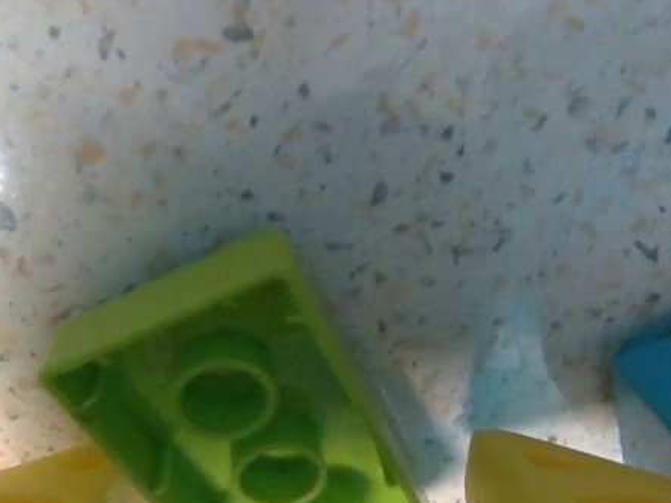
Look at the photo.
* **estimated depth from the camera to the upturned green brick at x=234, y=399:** 8 centimeters
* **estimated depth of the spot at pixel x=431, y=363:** 9 centimeters
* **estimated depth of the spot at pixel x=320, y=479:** 8 centimeters
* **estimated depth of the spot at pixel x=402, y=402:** 10 centimeters
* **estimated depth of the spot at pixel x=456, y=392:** 10 centimeters
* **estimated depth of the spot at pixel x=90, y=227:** 7 centimeters
